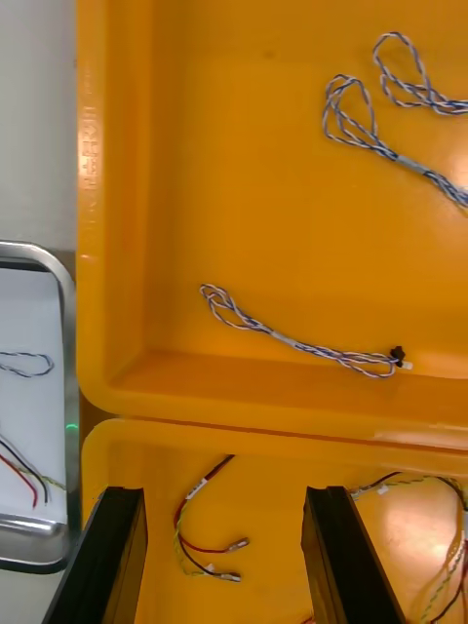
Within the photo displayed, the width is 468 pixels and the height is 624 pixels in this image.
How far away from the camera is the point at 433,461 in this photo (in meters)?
0.215

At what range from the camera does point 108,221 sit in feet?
0.685

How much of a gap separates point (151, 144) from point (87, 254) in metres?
0.096

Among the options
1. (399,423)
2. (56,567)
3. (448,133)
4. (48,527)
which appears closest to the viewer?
(399,423)

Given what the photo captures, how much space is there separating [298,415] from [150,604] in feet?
0.823

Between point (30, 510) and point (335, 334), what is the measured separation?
291 millimetres

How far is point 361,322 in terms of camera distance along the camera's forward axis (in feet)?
0.872

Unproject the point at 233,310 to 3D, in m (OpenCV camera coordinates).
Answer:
(0.006, -0.001, 0.270)

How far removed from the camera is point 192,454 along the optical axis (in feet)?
0.980

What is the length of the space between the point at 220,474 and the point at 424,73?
1.004 feet

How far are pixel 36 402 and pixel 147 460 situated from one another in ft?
0.324

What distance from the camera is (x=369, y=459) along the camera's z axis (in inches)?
8.60

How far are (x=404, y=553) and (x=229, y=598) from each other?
148mm

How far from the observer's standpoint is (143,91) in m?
0.241

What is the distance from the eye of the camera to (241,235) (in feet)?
0.859

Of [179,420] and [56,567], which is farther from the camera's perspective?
[56,567]

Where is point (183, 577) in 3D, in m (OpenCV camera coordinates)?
(-0.035, 0.225, 0.322)

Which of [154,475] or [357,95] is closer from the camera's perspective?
[357,95]

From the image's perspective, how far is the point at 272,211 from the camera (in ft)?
0.842

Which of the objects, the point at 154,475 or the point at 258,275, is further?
the point at 154,475

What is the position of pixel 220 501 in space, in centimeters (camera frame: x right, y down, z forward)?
(-0.4, 15.1, 30.4)

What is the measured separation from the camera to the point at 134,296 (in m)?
0.263

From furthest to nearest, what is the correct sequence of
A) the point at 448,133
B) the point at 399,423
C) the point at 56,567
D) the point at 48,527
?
the point at 48,527, the point at 56,567, the point at 448,133, the point at 399,423
